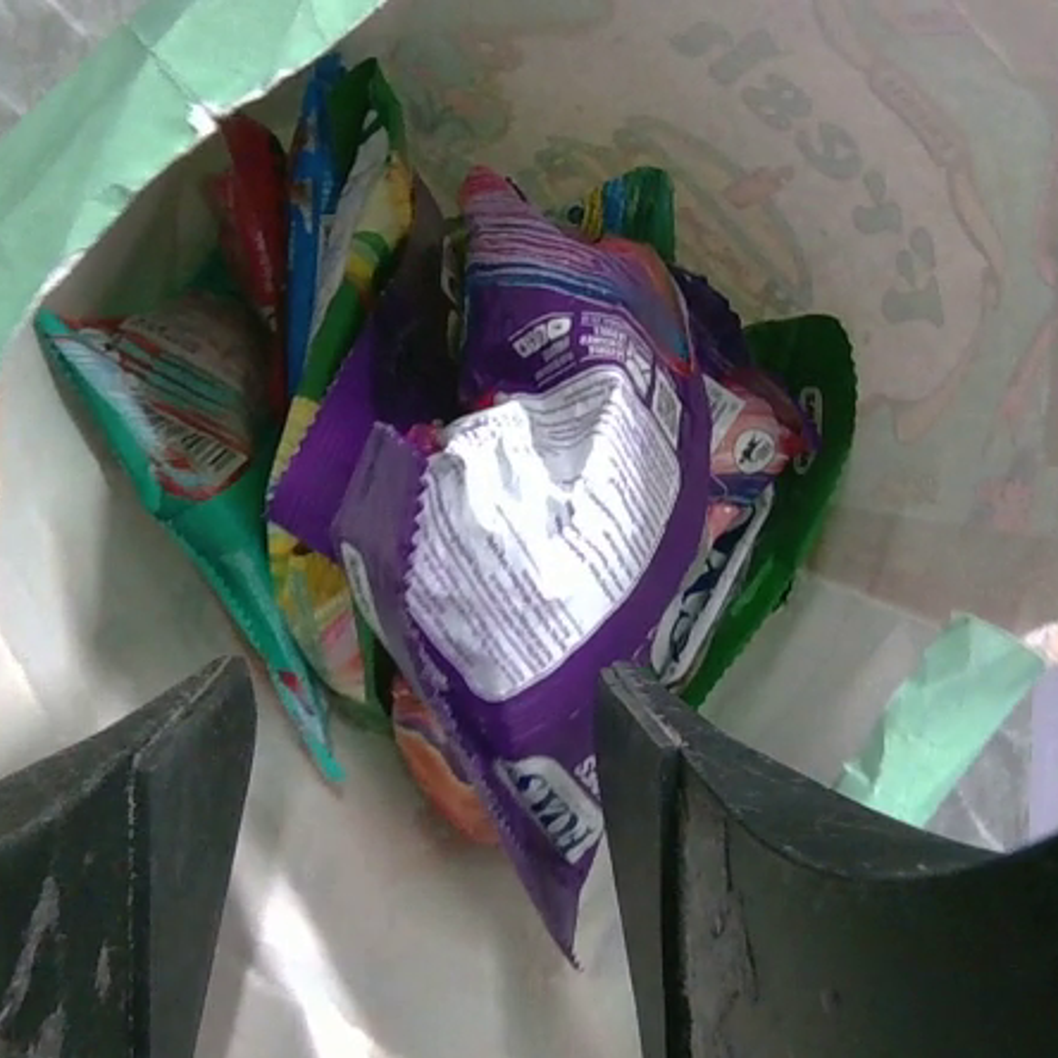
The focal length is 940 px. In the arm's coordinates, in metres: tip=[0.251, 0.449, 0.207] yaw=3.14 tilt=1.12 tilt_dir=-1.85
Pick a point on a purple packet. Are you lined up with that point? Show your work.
Purple packet: at (546, 513)
Where the gripper would land if lowered straight down: (162, 696)
Error right in the picture ≈ 0.030 m
Error up in the picture ≈ 0.032 m
Picture right, in the arm's axes = (cos(yaw), sin(yaw)) = (cos(3.14), sin(3.14)) = (-1.000, 0.002)
Picture up, in the arm's axes = (-sin(yaw), cos(yaw)) = (-0.002, -1.000)
Move = error right × picture right + error up × picture up = 0.030 × (-1.000, 0.002) + 0.032 × (-0.002, -1.000) = (-0.030, -0.032) m
New position = tip + move = (0.251, 0.449) + (-0.030, -0.032) = (0.221, 0.417) m
Distance to move = √((-0.030)² + (-0.032)²) = 0.044 m
Lined up (within 0.02 m)? 0.044 ≥ 0.02, so no
